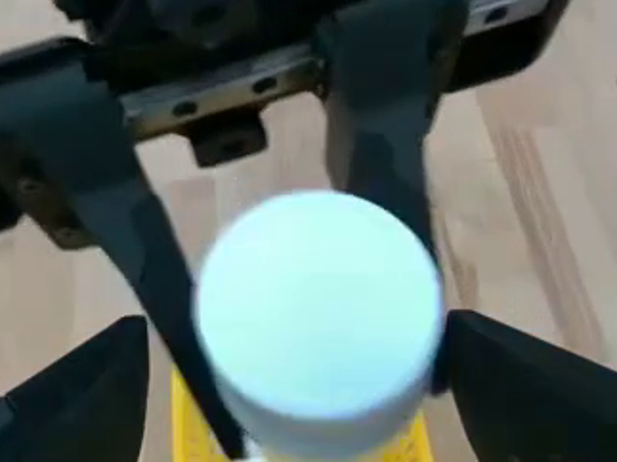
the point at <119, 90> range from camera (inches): 5.6
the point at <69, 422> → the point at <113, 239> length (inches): 2.3
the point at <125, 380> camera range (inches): 3.4
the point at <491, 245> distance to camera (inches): 15.3
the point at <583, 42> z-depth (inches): 18.4
